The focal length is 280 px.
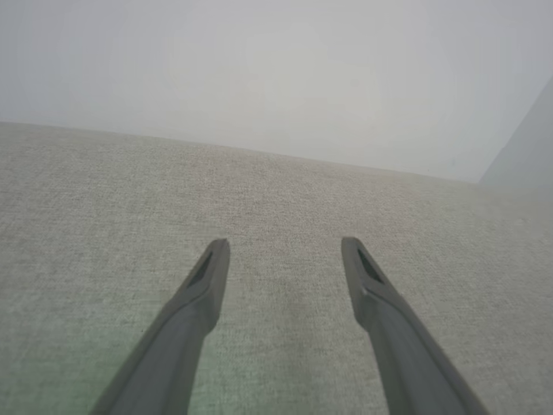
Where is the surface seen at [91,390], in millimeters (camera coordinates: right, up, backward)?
(-67, -66, -99)

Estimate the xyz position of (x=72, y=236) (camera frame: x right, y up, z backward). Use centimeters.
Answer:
(-11.1, -1.6, -15.5)

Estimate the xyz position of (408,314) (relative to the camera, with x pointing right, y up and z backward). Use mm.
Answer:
(34, -27, -69)

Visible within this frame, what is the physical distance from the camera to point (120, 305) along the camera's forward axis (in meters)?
0.13

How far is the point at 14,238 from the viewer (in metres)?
0.15

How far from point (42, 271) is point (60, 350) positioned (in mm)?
46

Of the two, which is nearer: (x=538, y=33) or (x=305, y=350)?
(x=305, y=350)

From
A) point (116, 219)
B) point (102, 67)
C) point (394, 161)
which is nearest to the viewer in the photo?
point (116, 219)

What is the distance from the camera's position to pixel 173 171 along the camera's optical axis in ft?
0.77

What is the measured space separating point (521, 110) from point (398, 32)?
1.114 ft

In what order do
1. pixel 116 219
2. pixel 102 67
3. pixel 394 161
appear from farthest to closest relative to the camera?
pixel 394 161
pixel 102 67
pixel 116 219

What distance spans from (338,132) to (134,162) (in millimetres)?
388

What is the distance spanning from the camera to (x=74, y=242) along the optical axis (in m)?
0.15

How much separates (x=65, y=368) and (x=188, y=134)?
0.44m

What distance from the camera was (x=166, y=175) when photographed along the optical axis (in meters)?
0.23

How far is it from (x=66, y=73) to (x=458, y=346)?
554mm

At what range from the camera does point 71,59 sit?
1.334ft

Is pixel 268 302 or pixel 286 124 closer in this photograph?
pixel 268 302

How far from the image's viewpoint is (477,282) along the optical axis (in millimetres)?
183

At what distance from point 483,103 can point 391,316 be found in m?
0.64

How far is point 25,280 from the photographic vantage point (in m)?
0.13

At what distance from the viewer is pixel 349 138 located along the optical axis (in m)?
0.54
